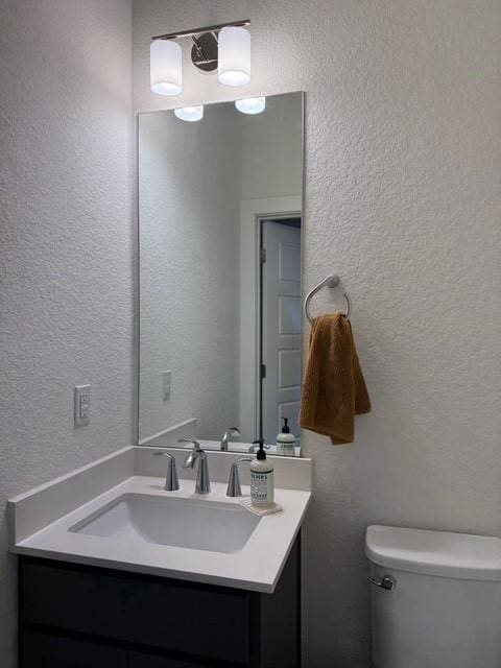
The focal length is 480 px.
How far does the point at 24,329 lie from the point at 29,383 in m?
0.14

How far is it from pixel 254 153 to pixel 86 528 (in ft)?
4.13

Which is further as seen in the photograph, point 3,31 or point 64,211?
point 64,211

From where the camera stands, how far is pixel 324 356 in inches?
55.9

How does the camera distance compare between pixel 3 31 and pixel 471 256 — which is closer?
pixel 3 31

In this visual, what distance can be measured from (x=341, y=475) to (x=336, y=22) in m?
1.42

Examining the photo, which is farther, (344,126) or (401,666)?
(344,126)

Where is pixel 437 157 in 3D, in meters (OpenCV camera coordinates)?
(0.56, -0.53, 1.42)

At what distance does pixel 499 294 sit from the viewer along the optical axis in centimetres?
137

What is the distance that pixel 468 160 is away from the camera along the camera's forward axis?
1.39m

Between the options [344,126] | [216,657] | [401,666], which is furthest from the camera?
[344,126]

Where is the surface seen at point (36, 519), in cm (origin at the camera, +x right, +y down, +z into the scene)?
(-54, 47, 120)

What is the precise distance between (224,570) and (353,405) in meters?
0.58

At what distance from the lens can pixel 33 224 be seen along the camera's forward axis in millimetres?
1199

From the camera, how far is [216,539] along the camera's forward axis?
4.46 ft

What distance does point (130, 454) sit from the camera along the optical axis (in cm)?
165

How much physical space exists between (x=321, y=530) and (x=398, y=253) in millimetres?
905

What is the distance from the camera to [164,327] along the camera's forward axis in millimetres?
1688

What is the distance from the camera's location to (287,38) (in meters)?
1.54

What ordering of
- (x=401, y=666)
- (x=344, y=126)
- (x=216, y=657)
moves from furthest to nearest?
(x=344, y=126) > (x=401, y=666) > (x=216, y=657)

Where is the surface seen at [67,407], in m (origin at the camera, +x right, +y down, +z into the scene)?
(-0.51, 0.21, 1.33)

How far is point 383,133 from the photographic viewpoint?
1458 millimetres

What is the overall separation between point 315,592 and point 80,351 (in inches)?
41.7
